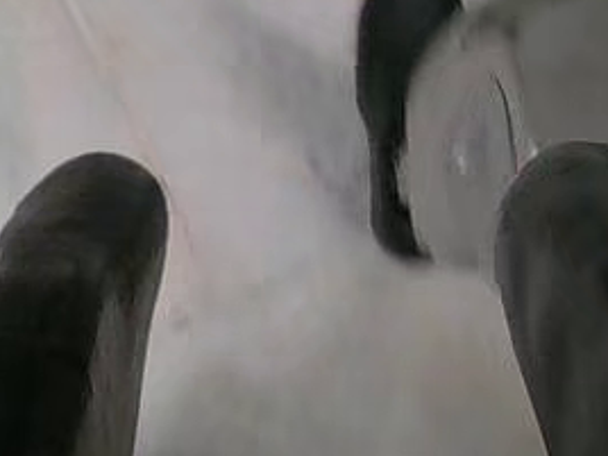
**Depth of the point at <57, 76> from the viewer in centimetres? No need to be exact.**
About 55 centimeters.

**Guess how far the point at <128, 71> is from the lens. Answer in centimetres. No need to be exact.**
About 55 centimeters.

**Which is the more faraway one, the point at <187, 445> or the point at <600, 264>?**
The point at <187, 445>.

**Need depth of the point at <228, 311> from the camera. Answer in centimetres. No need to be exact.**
About 58 centimeters.

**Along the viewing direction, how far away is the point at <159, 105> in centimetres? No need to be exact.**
About 55 centimeters.

